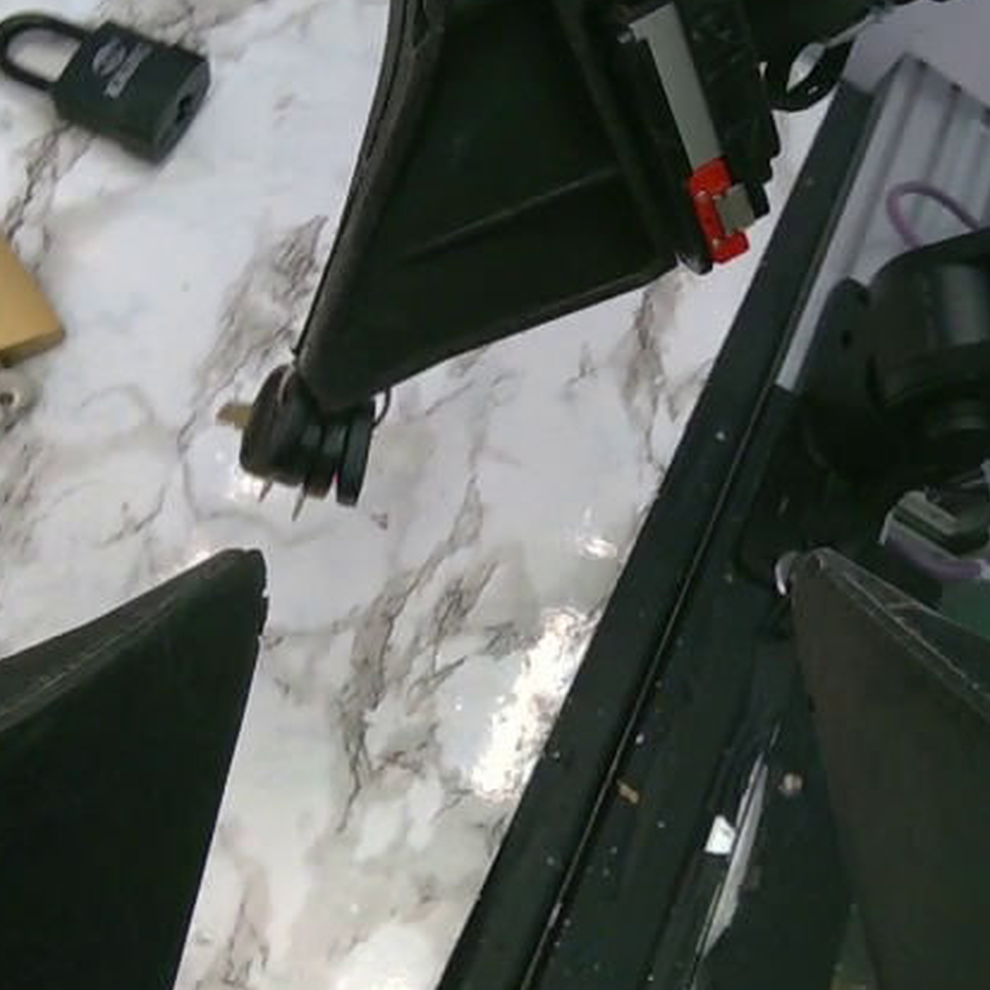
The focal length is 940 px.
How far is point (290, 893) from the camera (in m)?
0.35
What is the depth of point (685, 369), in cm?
49.4
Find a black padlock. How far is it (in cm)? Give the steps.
Location: (132, 87)
Edges: (2, 21), (192, 117)
Size in pixels = √((192 − 2)² + (117 − 21)²) = 213 px
True size ≈ 9.4 cm
Distance from the camera = focal length × true size / size in pixels = 940 × 9.4 / 213 = 41.5 cm
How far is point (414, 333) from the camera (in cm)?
20.1
